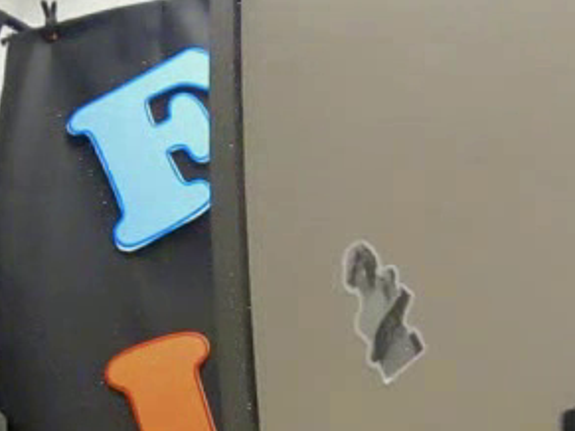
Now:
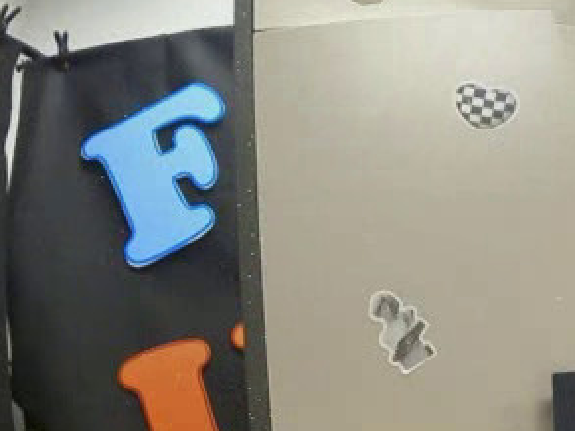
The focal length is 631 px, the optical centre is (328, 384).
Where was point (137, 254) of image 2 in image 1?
[127, 236]
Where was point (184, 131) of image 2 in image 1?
[179, 100]
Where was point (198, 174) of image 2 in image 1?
[194, 147]
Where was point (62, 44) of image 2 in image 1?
[49, 14]
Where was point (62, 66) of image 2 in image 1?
[49, 37]
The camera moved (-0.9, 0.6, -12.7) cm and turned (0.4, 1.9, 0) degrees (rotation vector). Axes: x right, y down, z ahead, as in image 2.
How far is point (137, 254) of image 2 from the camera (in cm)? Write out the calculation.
Same point in image 1: (127, 236)
Lens distortion: too large to triangulate
Depth by eye ≈ 102.9 cm
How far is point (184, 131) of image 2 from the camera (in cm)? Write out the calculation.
Same point in image 1: (179, 100)
Lens distortion: too large to triangulate
Depth by eye ≈ 100.7 cm
